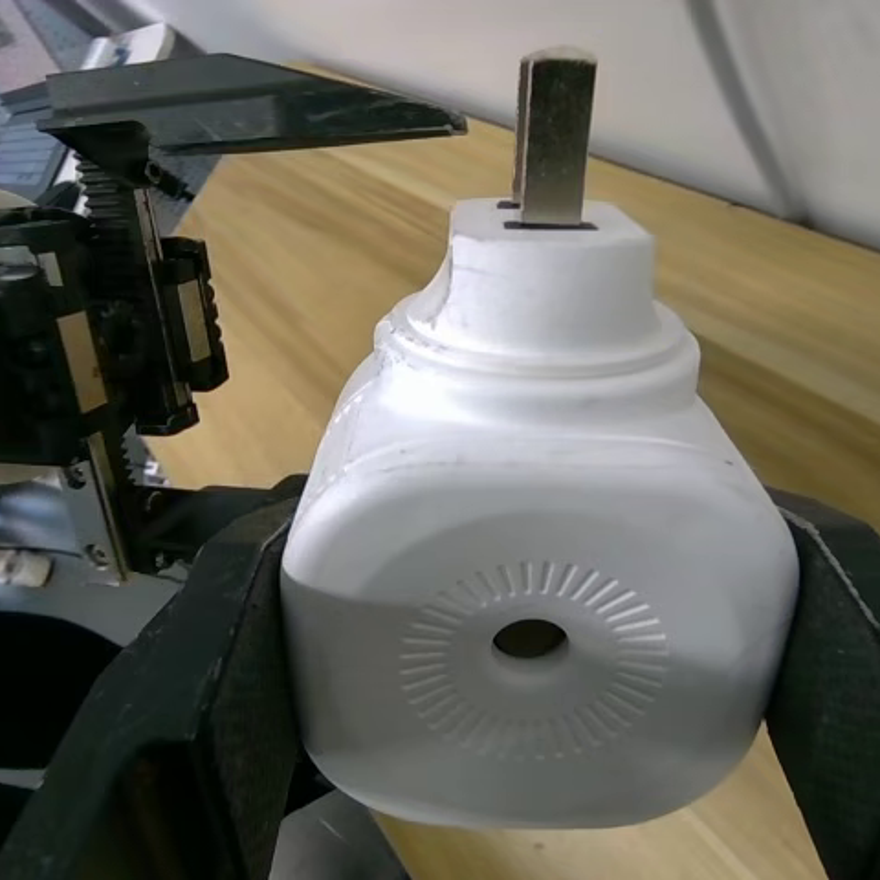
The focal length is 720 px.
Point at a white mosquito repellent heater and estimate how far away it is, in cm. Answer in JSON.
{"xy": [530, 477], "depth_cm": 6.9}
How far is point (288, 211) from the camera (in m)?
0.461
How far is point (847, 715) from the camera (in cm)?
6.5
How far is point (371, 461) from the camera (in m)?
0.072
